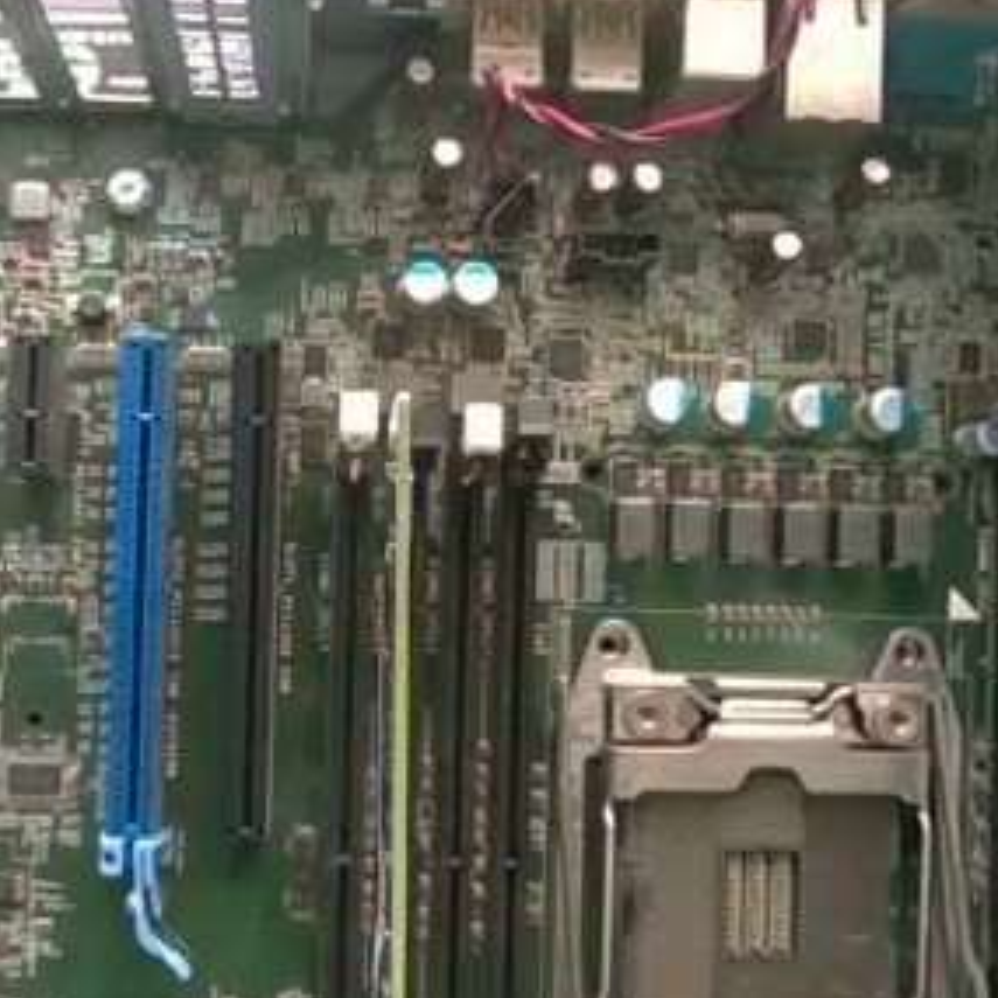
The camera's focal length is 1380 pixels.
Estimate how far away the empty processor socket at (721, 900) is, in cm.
26.2
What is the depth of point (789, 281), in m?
0.263
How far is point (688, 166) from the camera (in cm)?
26.3
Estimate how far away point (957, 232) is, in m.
0.264
